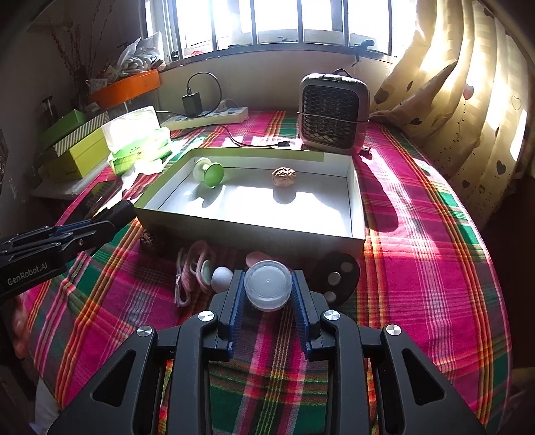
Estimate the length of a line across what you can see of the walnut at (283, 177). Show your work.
Physical size ~ 2.9 cm
Opposite edges: (272, 177), (296, 177)
Size in the image = 296 - 272 = 24 px
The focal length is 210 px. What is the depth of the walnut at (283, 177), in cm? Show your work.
Depth = focal length * physical size / size in the image = 210 * 2.9 / 24 = 25.4 cm
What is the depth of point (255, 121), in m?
0.477
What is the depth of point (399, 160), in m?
0.315
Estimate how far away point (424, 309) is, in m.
0.132
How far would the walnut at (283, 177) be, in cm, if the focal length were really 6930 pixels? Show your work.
Depth = focal length * physical size / size in the image = 6930 * 2.9 / 24 = 837.4 cm
